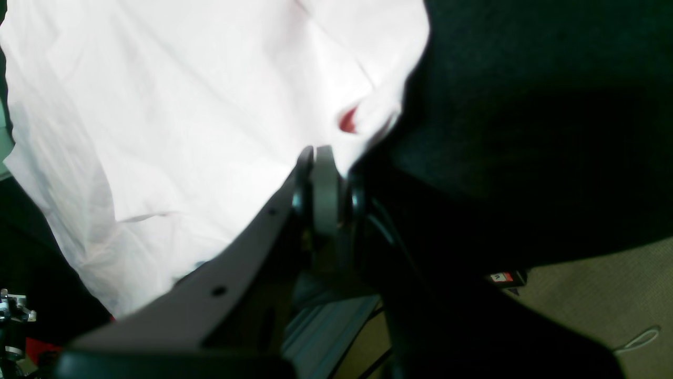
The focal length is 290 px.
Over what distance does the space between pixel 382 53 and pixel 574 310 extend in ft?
3.381

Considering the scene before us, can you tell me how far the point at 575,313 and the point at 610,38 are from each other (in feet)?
3.349

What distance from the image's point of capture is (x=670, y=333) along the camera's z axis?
2.263 ft

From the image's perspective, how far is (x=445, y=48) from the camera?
85 millimetres

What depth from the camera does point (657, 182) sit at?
7.1 centimetres

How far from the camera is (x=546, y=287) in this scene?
2.670 ft

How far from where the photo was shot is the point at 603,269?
717 mm

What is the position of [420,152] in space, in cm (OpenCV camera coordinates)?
(2.8, -1.3, 9.7)

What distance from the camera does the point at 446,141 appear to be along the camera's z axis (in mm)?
95

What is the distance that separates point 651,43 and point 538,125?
2.6cm

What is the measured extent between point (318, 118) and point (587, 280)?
957 mm

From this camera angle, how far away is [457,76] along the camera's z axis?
8.6 centimetres

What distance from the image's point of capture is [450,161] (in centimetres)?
9.7

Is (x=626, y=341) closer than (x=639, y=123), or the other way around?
(x=639, y=123)

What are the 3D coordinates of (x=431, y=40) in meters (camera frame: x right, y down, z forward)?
(0.028, -0.044, 0.086)

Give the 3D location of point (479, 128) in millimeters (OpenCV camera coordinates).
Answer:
(43, -19, 88)

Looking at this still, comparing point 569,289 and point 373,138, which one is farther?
point 569,289

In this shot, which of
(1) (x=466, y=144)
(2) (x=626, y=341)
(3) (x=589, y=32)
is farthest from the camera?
(2) (x=626, y=341)

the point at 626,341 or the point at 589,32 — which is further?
the point at 626,341

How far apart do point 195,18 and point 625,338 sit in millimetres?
1139

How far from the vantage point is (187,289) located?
5.7 cm

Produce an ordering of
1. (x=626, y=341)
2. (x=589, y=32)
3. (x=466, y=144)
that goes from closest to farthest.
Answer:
(x=589, y=32) < (x=466, y=144) < (x=626, y=341)
